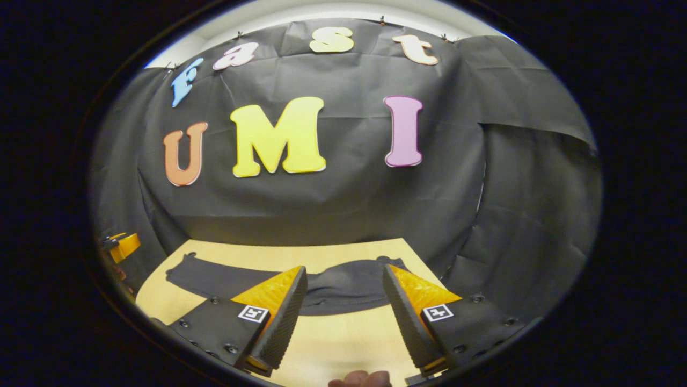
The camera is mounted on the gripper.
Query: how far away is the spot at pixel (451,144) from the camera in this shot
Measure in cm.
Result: 65.8
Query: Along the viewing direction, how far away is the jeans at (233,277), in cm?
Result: 46.8
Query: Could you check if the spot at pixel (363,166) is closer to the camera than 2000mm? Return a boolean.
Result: True
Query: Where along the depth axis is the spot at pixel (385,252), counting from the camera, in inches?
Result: 25.6
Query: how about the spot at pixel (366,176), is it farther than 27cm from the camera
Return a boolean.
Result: True
